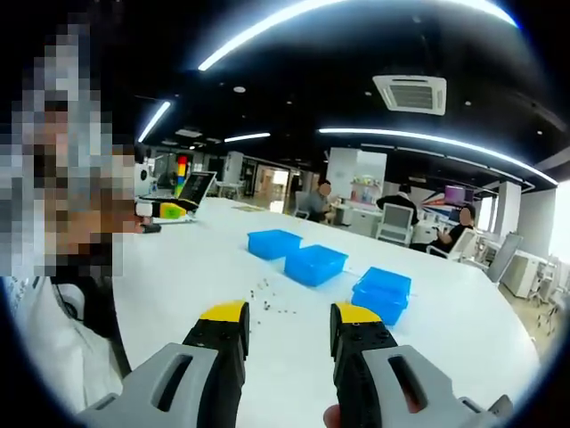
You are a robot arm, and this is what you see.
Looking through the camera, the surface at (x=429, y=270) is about 55 cm away.
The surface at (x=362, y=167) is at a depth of 384 cm.
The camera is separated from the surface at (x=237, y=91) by 269 cm.
